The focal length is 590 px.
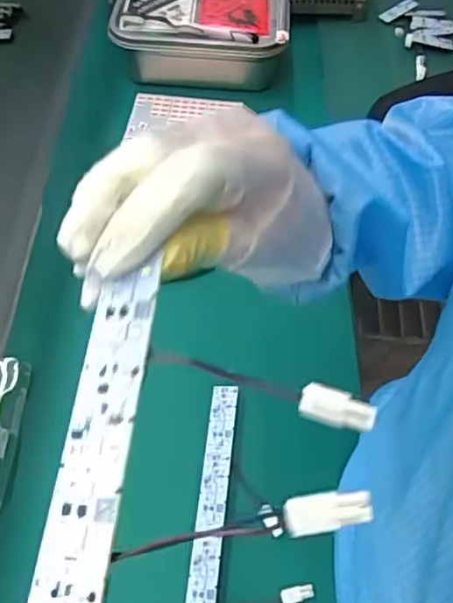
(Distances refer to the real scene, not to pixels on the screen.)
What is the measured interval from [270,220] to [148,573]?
0.389 m

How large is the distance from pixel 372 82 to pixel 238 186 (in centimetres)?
71.3

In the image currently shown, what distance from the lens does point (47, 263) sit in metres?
0.647

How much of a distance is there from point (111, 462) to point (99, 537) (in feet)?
0.068

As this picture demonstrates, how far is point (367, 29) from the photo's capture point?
89.9 cm

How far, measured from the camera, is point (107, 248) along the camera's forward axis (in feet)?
0.697

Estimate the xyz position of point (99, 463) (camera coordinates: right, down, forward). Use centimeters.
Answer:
(-3.9, 4.9, 19.7)

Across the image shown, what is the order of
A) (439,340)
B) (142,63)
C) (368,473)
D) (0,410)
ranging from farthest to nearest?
(142,63), (0,410), (368,473), (439,340)

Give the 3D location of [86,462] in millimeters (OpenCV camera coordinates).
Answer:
(-44, 50, 199)

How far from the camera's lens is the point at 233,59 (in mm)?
783

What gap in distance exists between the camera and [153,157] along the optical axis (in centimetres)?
21.9

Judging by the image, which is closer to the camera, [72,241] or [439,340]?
[72,241]

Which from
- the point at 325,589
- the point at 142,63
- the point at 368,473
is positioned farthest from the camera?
the point at 142,63

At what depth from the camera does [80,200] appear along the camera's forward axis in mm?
219

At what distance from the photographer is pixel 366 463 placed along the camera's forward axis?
17.20 inches

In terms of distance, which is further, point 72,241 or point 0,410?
point 0,410

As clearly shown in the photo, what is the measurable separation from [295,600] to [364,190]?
378mm

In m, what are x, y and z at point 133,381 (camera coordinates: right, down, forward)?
(-0.030, 0.025, 0.204)

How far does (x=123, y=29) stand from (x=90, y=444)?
2.315ft

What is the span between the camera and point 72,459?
0.201 m

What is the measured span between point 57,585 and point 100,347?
0.233 feet

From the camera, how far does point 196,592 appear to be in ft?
1.697

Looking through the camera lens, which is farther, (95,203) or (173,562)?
(173,562)
